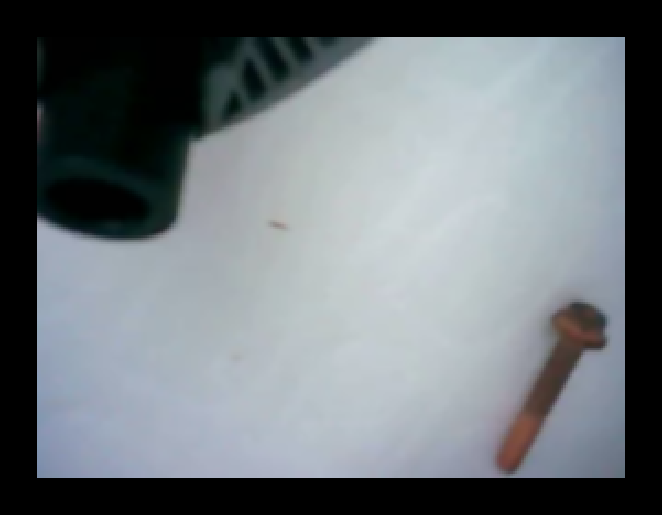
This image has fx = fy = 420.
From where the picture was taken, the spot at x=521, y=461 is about 235 mm away.
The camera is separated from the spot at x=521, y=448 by 232 mm.
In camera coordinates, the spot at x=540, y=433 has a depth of 242 mm.
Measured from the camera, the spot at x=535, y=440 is 240 mm away.
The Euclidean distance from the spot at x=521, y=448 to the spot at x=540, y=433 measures 19 mm.
